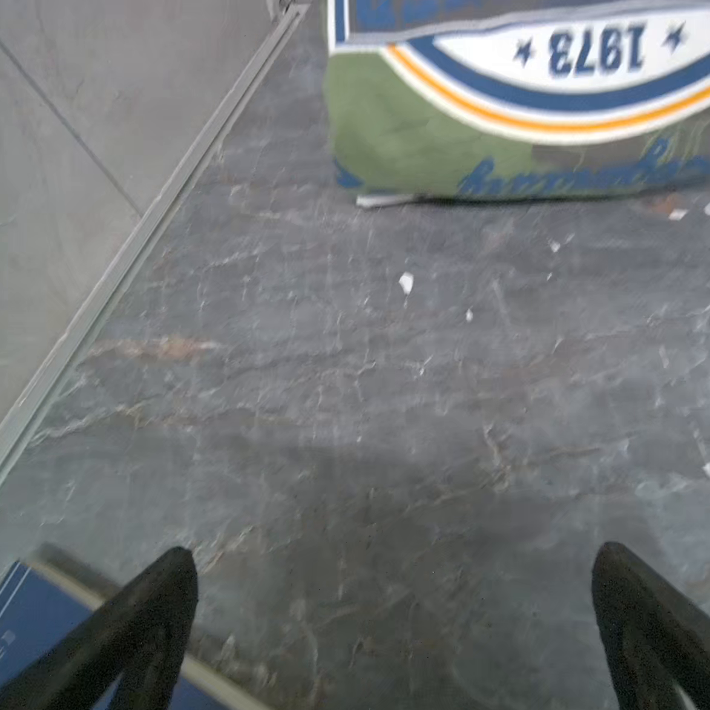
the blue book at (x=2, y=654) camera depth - 14 centimetres.
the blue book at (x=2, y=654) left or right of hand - Left.
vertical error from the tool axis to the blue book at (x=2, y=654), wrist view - 6 centimetres down.
